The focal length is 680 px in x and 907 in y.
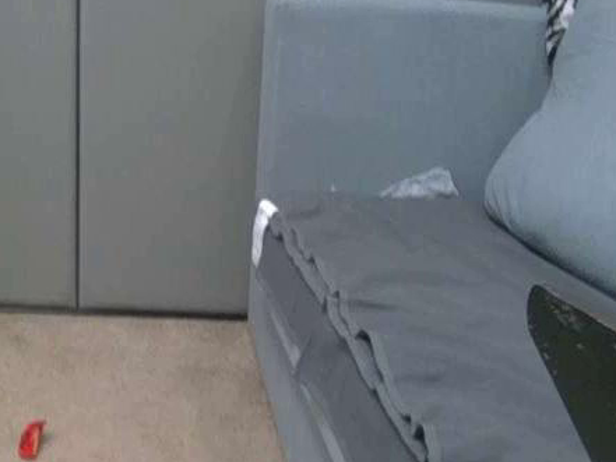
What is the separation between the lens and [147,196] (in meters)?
1.495

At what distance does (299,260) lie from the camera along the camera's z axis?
0.972 m

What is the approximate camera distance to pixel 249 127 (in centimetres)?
148.6

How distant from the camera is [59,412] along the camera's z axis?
1.163 meters

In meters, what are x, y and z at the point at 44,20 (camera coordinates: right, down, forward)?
(-0.534, -0.322, 1.328)

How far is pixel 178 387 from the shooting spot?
1319 millimetres

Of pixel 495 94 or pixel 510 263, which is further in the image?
pixel 495 94

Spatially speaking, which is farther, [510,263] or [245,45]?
[245,45]

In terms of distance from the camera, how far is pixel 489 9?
1411mm

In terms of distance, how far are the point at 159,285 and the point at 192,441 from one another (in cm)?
45.9

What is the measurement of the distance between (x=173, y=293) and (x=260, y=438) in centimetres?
46.0

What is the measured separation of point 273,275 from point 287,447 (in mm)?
238

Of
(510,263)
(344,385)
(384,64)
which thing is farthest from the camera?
(384,64)

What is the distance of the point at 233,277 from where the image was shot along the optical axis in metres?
1.595

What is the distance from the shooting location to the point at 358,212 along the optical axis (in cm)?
118.9

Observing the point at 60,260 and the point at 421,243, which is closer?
the point at 421,243

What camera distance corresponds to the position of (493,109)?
4.739 ft

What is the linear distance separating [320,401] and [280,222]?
1.084 ft

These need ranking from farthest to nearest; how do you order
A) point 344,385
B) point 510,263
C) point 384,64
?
point 384,64 > point 510,263 > point 344,385

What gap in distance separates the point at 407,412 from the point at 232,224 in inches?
38.79

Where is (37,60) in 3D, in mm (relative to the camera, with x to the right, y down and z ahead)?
(-559, -266, 1348)

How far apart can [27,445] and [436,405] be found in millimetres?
739

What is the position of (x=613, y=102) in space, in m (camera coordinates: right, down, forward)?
(0.466, -0.146, 1.159)
